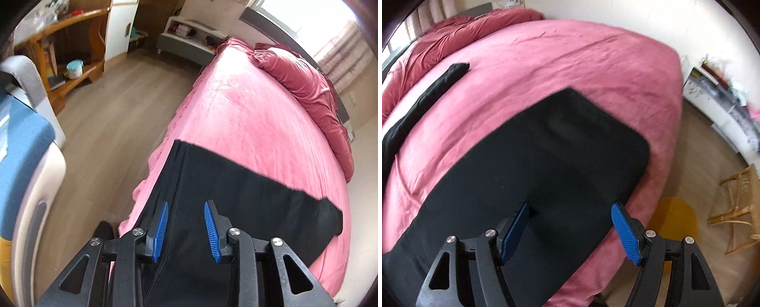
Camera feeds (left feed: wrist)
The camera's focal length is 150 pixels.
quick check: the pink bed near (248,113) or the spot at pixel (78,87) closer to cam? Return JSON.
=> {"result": "pink bed near (248,113)"}
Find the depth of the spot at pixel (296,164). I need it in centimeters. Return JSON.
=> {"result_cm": 29.5}
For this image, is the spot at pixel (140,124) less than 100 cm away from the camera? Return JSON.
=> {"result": true}
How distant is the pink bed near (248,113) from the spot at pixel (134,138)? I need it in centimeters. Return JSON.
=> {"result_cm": 55.3}
